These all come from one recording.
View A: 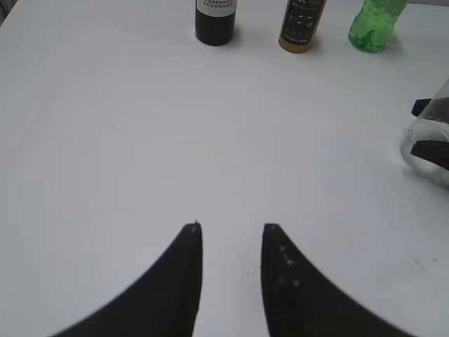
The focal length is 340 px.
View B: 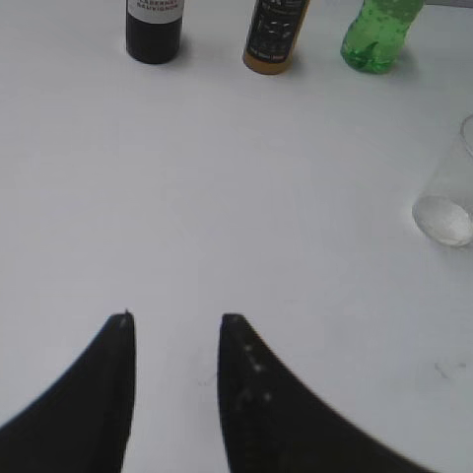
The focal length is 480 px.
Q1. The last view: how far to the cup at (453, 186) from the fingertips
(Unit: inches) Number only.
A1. 14.0

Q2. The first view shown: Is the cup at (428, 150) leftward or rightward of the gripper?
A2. right

